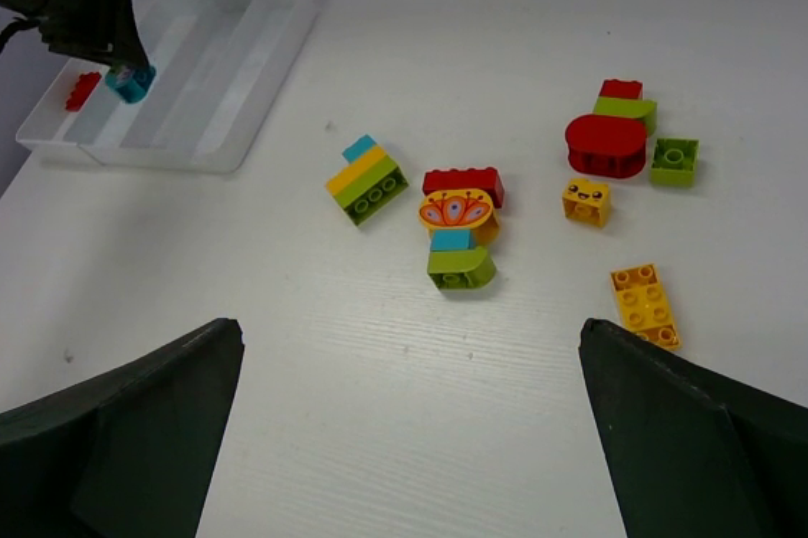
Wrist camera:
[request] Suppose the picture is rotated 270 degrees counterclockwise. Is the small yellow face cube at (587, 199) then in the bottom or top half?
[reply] Bottom.
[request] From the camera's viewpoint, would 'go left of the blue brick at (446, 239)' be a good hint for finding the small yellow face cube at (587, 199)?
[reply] No.
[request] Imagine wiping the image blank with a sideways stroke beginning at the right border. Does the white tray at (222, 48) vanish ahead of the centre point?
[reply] No.
